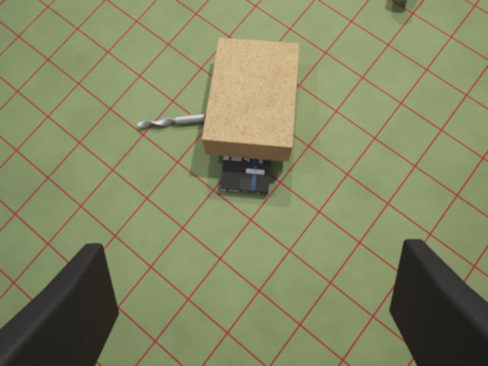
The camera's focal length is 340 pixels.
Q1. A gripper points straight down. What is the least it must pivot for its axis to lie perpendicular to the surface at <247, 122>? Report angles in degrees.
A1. 8°

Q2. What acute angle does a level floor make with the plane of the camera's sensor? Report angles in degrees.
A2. 11°

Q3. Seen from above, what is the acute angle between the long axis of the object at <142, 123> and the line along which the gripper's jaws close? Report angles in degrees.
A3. 4°

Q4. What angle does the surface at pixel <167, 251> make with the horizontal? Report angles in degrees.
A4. 0°

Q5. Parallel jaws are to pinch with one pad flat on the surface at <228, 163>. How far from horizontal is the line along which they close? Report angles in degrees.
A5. 90°

